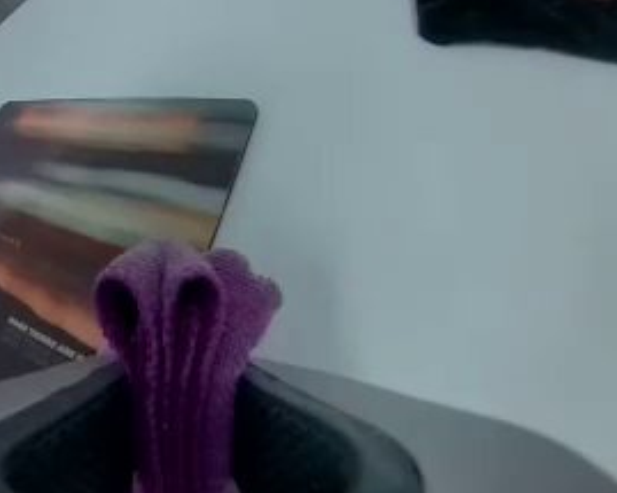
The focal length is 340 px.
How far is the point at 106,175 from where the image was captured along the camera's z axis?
0.17m

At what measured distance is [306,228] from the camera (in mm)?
156

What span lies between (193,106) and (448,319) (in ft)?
0.56

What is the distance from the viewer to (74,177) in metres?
0.17

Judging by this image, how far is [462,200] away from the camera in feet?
0.52

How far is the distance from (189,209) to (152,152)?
0.158 ft

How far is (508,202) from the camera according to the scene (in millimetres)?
160

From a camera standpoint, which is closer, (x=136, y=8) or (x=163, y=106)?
(x=163, y=106)

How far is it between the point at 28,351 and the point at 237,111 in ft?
0.56

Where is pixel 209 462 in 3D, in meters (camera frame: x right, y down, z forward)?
(-0.025, 0.065, 0.094)

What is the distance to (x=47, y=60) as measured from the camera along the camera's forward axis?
0.23 meters

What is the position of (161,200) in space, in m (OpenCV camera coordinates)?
(-0.072, -0.022, 0.161)

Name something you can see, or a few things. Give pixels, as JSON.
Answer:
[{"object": "purple cloth", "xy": [184, 303]}]

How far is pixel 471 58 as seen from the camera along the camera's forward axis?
0.20 metres

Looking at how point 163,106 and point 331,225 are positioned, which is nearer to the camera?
point 331,225

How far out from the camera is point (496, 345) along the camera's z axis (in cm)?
13.5

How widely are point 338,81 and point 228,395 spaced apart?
172mm

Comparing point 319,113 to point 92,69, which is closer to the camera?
point 319,113
